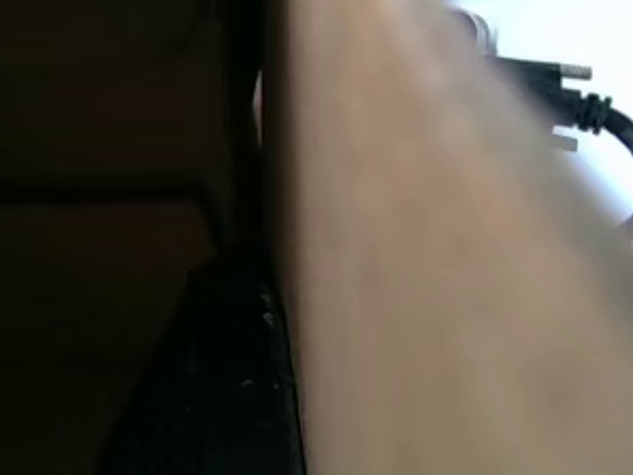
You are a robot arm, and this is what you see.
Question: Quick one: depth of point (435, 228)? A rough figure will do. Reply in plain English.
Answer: In this image, the depth of point (435, 228) is roughly 5 cm.

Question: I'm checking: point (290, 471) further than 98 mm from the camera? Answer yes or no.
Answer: no

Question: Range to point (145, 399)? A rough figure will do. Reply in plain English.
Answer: The distance between the lens and point (145, 399) is 7 cm.

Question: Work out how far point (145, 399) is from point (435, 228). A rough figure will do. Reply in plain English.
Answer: From point (145, 399) to point (435, 228) it is 3 cm.

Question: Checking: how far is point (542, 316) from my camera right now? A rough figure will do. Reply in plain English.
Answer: From where the picture was taken, point (542, 316) is about 4 cm away.

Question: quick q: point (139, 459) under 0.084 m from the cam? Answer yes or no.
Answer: yes

